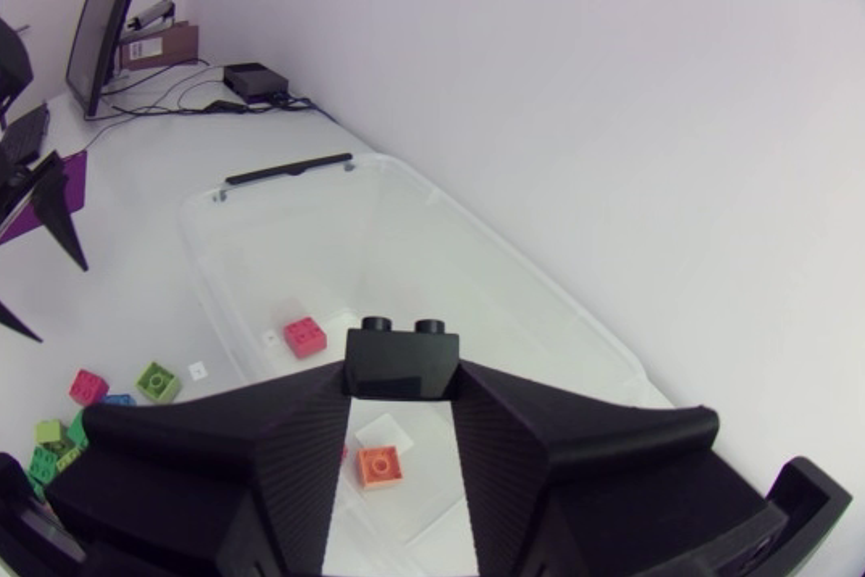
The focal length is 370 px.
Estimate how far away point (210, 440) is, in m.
0.037
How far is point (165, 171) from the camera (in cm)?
52.0
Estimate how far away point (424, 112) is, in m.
0.610
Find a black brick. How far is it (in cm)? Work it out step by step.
Pixel: (403, 350)
Opposite edges: (346, 356), (458, 363)
Size in the image = √((458 − 346)² + (363 − 356)²) = 112 px
Actual size ≈ 3.1 cm
Depth = focal length × actual size ÷ size in the image = 370 × 3.1 ÷ 112 = 10.2 cm
